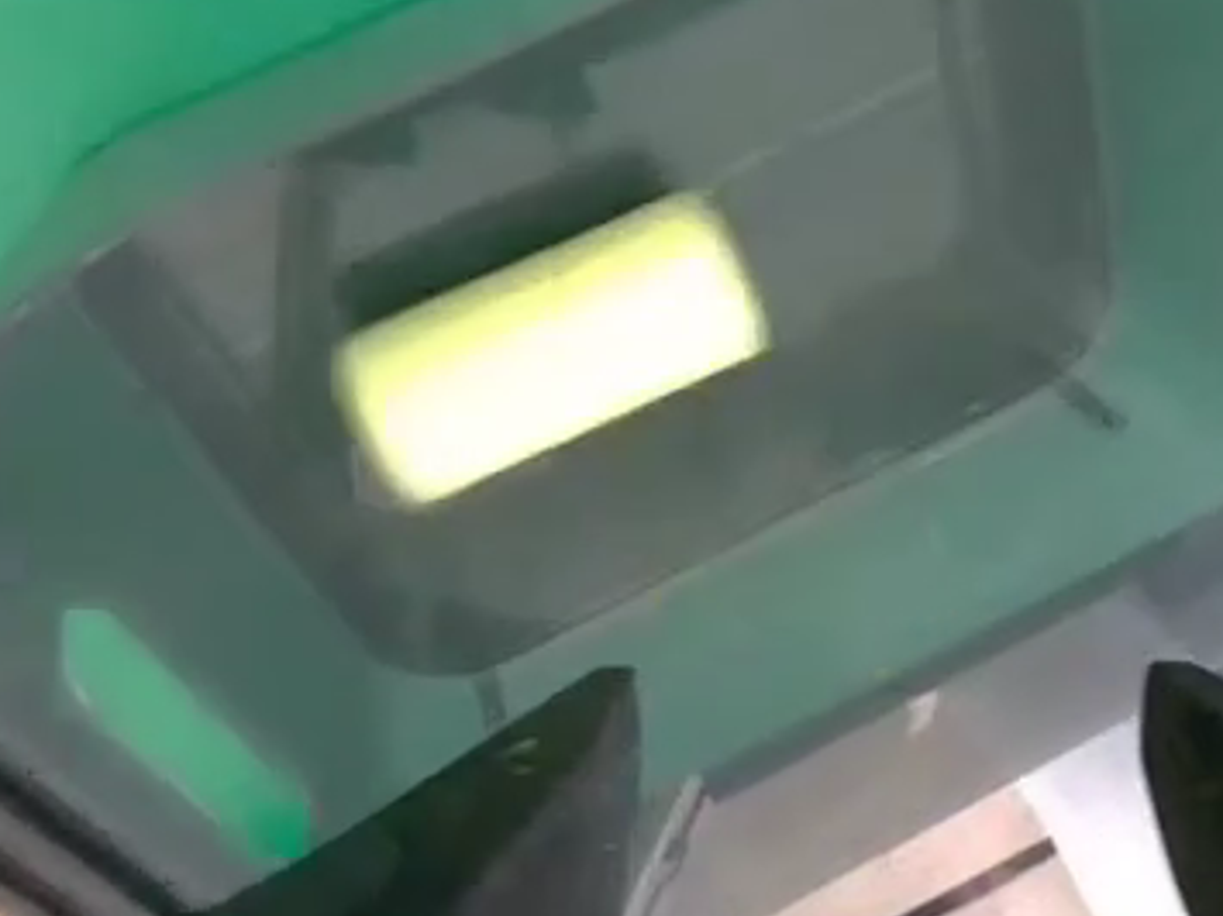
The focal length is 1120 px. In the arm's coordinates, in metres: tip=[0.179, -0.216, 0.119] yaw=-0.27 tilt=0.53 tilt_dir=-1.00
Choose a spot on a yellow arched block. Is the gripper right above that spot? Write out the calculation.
Yellow arched block: at (484, 377)
Where the gripper would land: (617, 308)
Gap right in the image ≈ -0.022 m
Gap up in the image ≈ -0.007 m
Image right, in the arm's axes = (cos(yaw), sin(yaw)) = (cos(-0.27), sin(-0.27)) = (0.964, -0.267)
Image up, in the arm's axes = (-sin(yaw), cos(yaw)) = (0.267, 0.964)
Move = gap right * image right + gap up * image up = -0.022 * (0.964, -0.267) + (-0.007) * (0.267, 0.964) = (-0.023, -0.001) m
Goal = tip + move = (0.179, -0.216) + (-0.023, -0.001) = (0.156, -0.217) m
Distance to move = sqrt((-0.023)^2 + (-0.001)^2) = 0.023 m
Lined up (within 0.02 m)? 0.023 >= 0.02, so no
